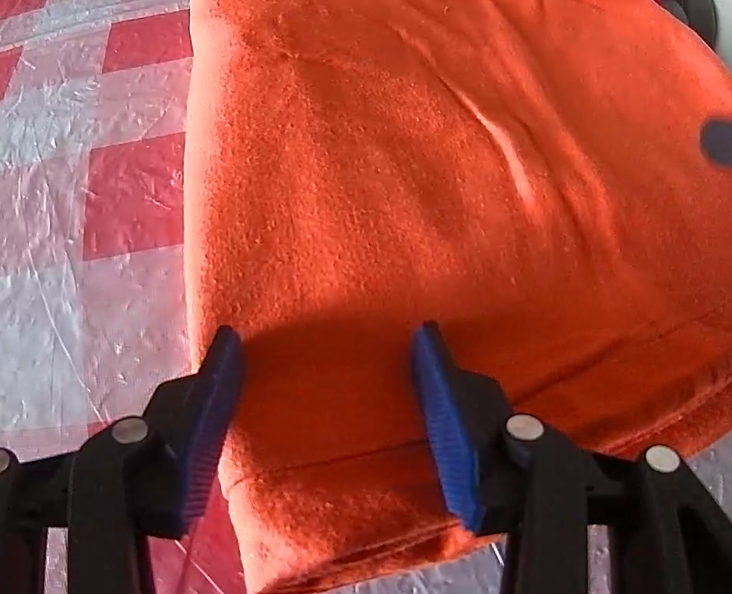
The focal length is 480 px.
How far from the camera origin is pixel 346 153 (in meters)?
0.147

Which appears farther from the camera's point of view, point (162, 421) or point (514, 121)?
point (514, 121)

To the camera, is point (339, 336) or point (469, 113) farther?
point (469, 113)

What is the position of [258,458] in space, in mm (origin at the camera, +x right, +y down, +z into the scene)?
(-23, 37, 102)

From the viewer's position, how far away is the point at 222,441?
96 millimetres

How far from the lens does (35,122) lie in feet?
0.564

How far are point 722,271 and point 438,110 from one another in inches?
4.77

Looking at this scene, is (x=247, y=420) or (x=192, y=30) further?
(x=192, y=30)

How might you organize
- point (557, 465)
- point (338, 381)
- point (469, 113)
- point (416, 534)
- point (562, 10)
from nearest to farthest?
point (557, 465) → point (416, 534) → point (338, 381) → point (469, 113) → point (562, 10)

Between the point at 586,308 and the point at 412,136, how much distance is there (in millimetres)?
79

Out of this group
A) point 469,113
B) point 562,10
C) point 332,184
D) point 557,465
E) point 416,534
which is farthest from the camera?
point 562,10

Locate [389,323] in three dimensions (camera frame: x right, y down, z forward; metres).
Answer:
(0.006, 0.007, 0.126)

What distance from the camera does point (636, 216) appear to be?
14.9 cm

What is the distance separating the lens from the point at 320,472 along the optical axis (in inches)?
4.01

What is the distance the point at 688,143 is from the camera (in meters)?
0.175

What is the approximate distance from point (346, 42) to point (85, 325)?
13.9cm

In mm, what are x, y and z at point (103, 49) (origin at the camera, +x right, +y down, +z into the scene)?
(-139, -127, 203)

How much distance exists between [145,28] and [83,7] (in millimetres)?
67

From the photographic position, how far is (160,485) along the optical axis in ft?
0.228

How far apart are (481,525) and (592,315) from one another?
82mm

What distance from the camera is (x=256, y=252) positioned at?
0.132m

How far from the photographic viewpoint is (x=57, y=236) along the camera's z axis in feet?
0.479

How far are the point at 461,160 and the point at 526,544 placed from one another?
0.124 metres
